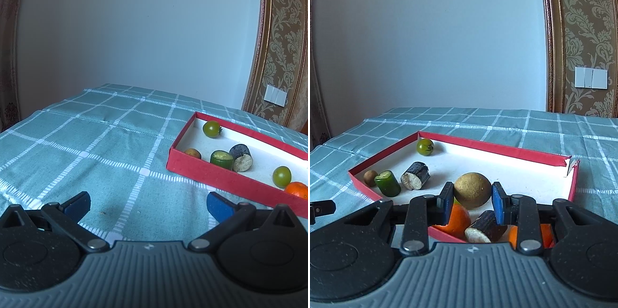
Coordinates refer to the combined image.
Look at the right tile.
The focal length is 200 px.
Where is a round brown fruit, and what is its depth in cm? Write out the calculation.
Location: (472, 189)
Endpoints: (459, 202), (485, 176)
Size in the image = sqrt((485 - 459)^2 + (202 - 176)^2) = 37 px
Physical size: about 2.5 cm
Depth = focal length * physical size / size in the image = 200 * 2.5 / 37 = 13.5 cm
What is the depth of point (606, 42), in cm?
66.5
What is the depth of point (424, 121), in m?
0.581
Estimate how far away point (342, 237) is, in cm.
5.2
